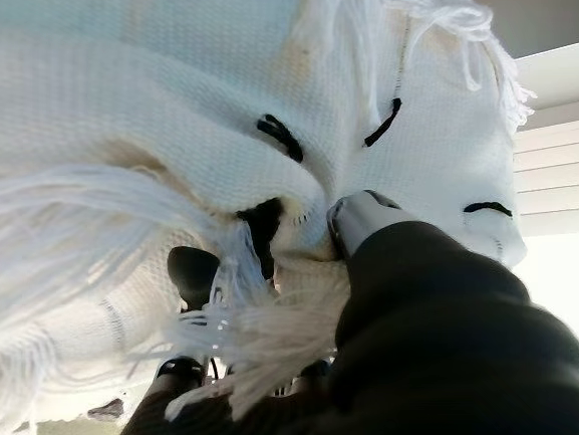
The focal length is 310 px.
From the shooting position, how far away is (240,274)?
0.331ft

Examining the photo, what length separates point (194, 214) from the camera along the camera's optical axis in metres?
0.100

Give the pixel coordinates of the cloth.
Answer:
(111,85)

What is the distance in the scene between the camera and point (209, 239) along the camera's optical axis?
10.1 centimetres

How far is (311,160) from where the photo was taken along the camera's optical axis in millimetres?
116

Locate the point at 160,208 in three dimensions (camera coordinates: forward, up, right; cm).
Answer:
(9.8, 0.3, -4.1)

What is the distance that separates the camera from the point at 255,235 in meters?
0.101

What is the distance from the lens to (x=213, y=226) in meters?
0.101

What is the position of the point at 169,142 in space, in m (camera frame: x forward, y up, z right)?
(0.096, 0.023, -0.037)

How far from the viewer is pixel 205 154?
0.097 m

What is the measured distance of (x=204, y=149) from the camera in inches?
3.82

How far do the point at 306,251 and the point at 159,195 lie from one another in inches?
1.98
